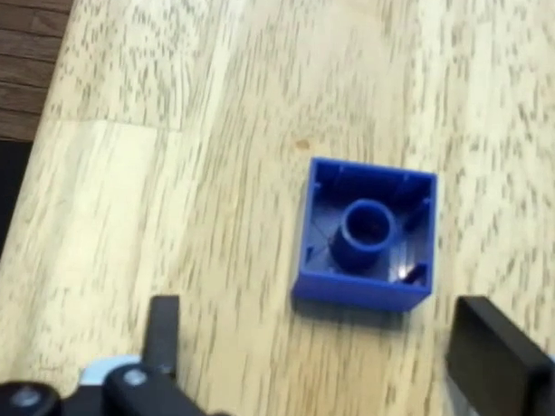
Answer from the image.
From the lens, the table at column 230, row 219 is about 182 millimetres away.
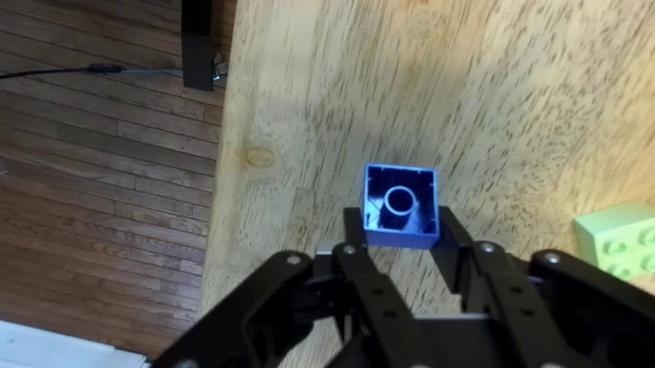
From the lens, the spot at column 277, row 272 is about 112 millimetres away.
